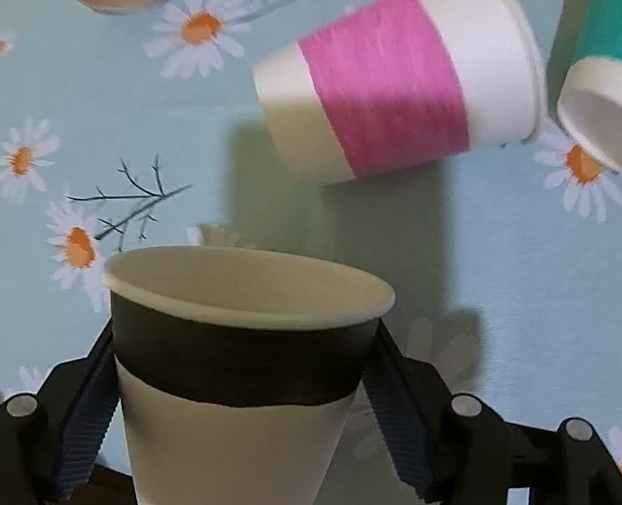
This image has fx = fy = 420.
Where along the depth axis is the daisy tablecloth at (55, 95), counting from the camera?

~20.6 centimetres.

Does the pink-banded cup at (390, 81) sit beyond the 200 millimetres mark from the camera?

Nope.

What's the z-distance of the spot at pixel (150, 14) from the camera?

~20.4 centimetres.

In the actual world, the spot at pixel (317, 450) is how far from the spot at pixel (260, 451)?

~1.7 centimetres.

